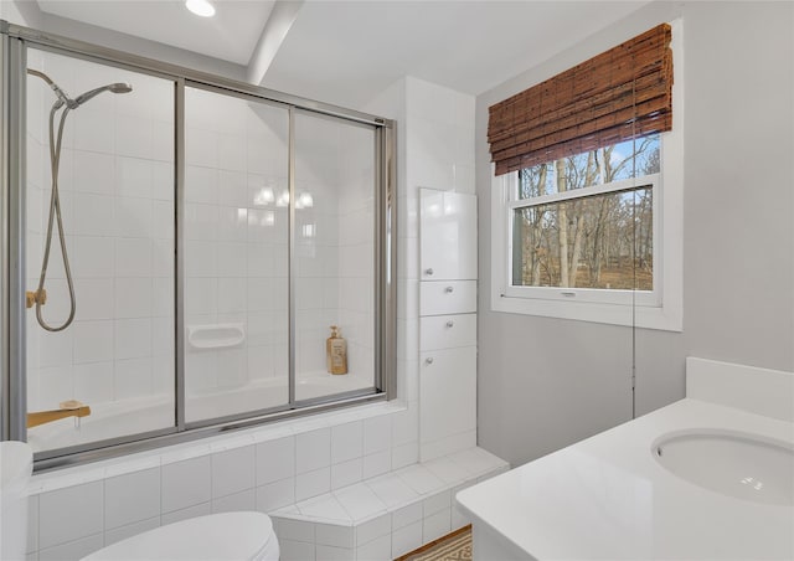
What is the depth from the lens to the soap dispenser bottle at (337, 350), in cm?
256.4
